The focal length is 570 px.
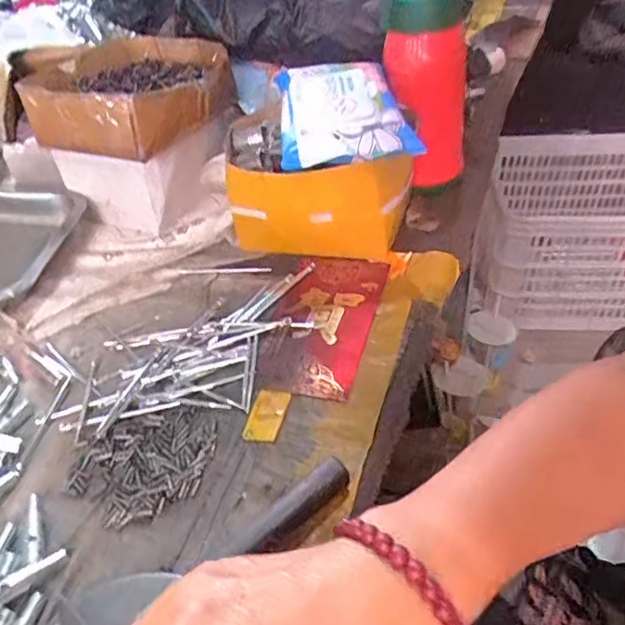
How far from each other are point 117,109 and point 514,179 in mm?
1398

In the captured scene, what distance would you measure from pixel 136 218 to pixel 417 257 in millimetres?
305

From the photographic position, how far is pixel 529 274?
127.4 cm

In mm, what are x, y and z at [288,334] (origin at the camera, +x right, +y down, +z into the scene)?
(-19, 18, 465)

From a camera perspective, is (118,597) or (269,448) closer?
(118,597)

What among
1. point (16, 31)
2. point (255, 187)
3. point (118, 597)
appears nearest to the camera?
point (118, 597)

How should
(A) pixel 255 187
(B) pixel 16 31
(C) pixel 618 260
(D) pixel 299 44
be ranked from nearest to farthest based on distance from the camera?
(A) pixel 255 187, (D) pixel 299 44, (B) pixel 16 31, (C) pixel 618 260

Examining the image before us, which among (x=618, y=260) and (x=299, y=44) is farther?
(x=618, y=260)

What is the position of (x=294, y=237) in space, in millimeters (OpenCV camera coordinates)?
(-17, -71, 545)

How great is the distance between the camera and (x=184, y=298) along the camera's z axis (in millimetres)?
528

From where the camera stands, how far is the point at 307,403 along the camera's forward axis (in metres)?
0.41

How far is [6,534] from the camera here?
35.5 cm

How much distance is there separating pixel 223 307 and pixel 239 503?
19.2 centimetres

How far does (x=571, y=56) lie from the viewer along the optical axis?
1.41m

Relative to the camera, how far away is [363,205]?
492 mm

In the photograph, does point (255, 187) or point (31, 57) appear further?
point (31, 57)

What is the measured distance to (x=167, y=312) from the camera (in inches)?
20.28

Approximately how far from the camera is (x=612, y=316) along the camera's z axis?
1.34m

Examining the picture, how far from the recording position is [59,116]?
1.751 ft

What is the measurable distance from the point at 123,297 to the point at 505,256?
916 millimetres

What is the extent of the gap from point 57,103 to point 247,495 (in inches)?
15.89

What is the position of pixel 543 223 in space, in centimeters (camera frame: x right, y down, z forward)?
(48.6, -18.6, 119.7)

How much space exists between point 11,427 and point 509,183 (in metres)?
1.54
